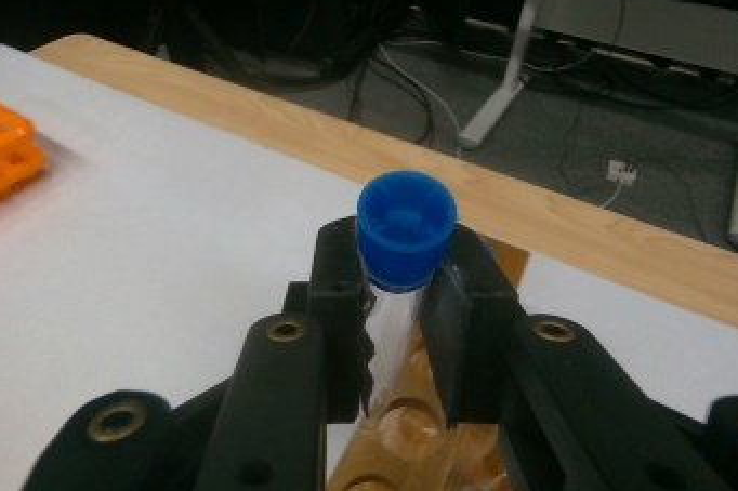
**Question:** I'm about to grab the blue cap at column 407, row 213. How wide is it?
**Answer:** 0.6 in.

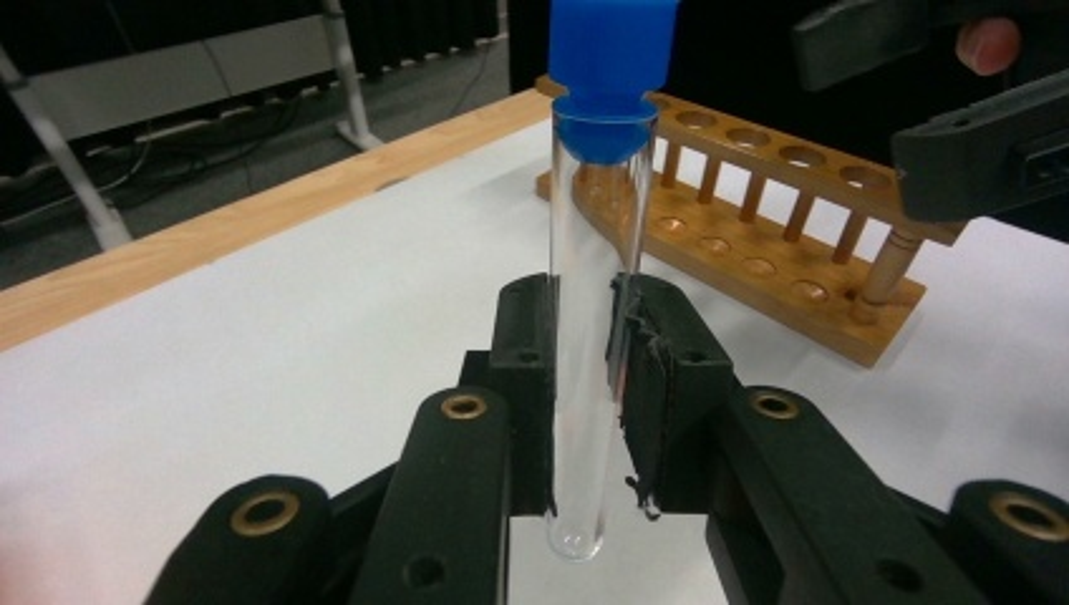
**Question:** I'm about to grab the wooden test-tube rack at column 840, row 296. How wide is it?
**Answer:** 3.5 in.

